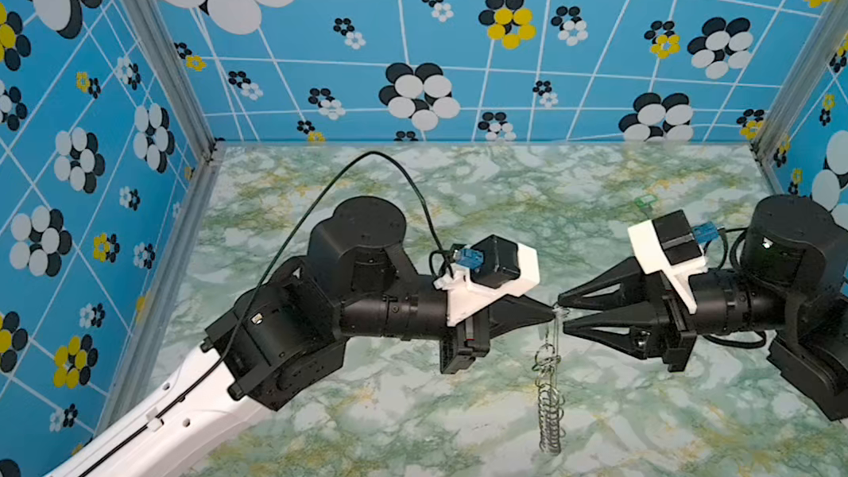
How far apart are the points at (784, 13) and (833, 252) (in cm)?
75.1
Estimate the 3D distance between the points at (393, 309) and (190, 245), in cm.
74.8
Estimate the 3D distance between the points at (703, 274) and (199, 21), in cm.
92.8
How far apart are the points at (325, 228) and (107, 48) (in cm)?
72.0
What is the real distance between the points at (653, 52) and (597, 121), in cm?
18.0
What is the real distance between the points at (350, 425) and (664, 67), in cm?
84.8
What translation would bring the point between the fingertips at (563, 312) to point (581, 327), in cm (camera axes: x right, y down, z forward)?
1.3, 0.9, -1.7
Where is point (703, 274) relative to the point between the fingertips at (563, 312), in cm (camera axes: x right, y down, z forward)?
12.0, -3.7, -1.9
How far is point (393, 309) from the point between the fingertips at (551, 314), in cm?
15.2
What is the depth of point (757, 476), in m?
0.82
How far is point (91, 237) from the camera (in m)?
0.89
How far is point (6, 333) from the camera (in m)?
0.72
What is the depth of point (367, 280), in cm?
44.3
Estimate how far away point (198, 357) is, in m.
0.43
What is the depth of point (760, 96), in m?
1.17
